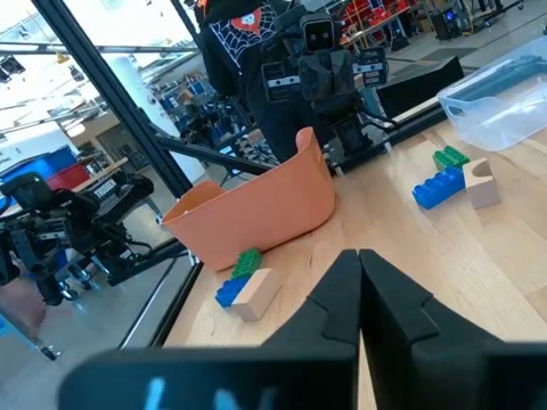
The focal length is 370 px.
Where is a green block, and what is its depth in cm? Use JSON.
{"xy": [448, 157], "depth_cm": 49.9}
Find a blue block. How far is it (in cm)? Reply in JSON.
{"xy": [440, 187], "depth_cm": 45.3}
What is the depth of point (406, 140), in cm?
70.5
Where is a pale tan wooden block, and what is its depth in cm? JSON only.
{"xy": [251, 303], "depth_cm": 43.1}
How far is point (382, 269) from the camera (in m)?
0.089
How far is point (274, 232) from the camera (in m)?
0.558
